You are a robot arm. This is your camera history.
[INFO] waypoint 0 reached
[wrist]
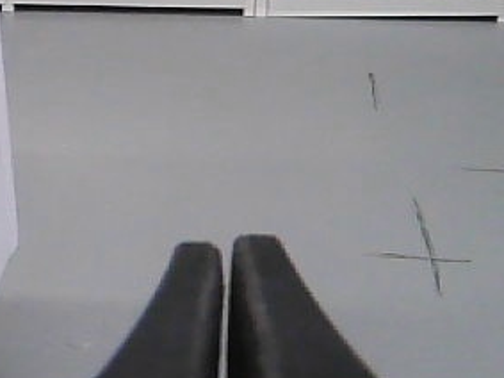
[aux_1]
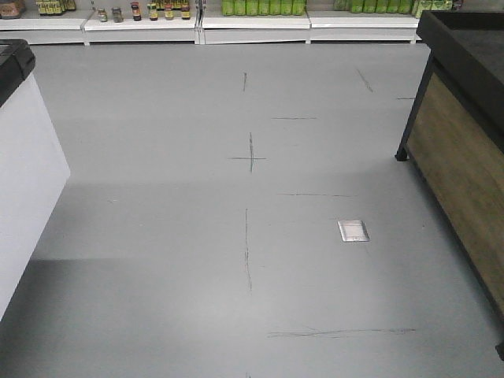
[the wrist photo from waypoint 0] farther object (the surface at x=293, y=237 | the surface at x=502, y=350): The surface at x=293, y=237
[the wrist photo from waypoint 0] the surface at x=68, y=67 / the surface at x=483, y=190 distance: 1.32 metres
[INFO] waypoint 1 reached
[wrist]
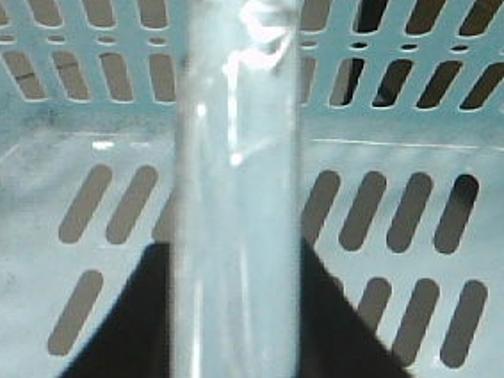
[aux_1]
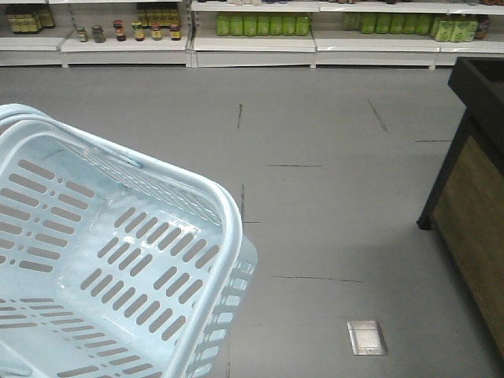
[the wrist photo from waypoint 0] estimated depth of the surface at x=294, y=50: 2.88 metres
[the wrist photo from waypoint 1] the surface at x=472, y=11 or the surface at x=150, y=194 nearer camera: The surface at x=472, y=11
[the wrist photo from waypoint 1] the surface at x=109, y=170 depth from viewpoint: 0.34 metres
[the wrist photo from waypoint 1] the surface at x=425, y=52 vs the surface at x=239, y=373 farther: The surface at x=425, y=52
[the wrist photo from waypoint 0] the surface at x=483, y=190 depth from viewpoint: 2.10 metres
